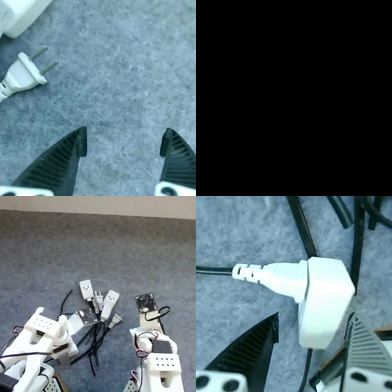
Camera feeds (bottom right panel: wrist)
Guess how far pixel x=376, y=354 is from the lens. Roughly 88 mm from the viewpoint.
Which is closer to the camera if you compare pixel x=378, y=252 and pixel x=300, y=270? Pixel x=300, y=270 is closer to the camera.
Does pixel x=317, y=207 lie beyond 47 mm of the camera? Yes.
Nearer to camera: pixel x=351, y=328, or pixel x=389, y=292? Pixel x=351, y=328 sits closer.
Work out how far pixel x=199, y=317 is from the camera's viewpoint. Looks like 124 mm.
